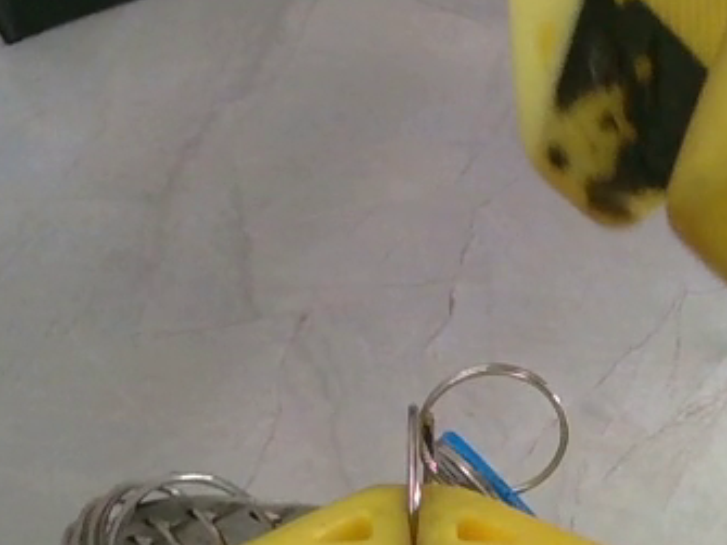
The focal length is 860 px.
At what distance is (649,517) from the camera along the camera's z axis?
0.880ft

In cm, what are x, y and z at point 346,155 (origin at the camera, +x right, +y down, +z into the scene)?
(-0.7, -4.9, 35.5)

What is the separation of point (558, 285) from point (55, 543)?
0.189 meters

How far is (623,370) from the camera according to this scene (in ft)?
0.977

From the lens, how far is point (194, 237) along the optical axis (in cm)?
33.0

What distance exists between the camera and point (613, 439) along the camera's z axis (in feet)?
0.929

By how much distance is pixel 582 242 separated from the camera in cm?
32.9

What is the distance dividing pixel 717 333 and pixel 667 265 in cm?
3.2

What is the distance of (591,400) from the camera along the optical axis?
11.46 inches

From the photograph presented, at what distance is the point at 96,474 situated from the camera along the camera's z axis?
0.277m

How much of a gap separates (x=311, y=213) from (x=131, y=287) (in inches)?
2.88

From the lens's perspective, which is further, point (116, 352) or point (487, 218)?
point (487, 218)

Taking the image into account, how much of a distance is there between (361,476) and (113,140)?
179 millimetres

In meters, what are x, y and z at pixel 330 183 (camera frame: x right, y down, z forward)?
(-0.013, -0.036, 0.346)

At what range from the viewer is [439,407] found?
0.290 m

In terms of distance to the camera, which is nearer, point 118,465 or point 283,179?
point 118,465

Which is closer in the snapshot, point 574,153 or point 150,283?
point 574,153

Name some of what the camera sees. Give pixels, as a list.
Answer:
- small ring (491, 370)
